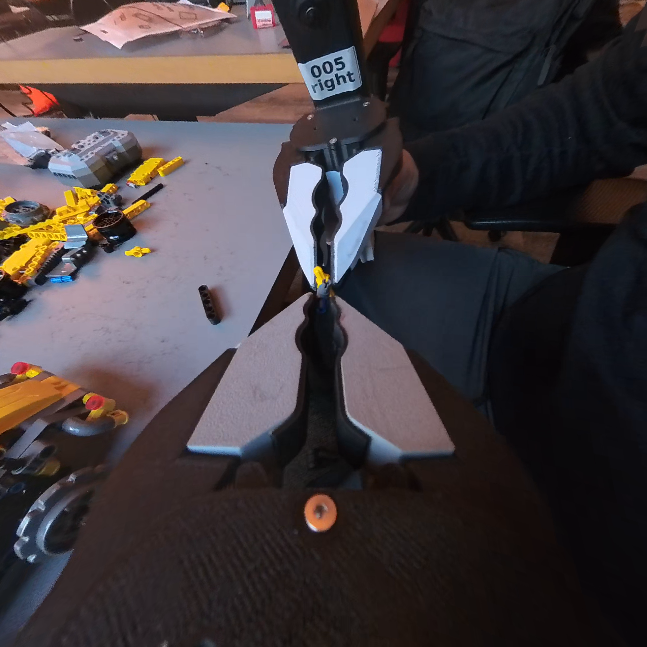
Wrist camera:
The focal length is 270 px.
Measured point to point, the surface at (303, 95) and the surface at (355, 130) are 46cm apart.
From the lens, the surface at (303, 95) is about 53cm away.
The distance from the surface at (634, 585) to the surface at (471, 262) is 29cm.
